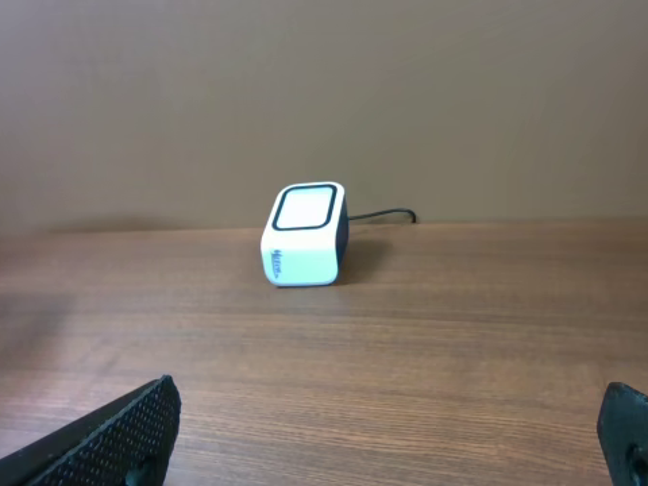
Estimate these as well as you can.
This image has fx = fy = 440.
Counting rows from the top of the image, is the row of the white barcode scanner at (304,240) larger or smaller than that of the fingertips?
Smaller
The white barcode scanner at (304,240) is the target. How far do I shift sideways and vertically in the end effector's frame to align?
Left: 9.8 cm, down: 13.4 cm
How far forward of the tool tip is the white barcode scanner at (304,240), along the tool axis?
37.8 cm
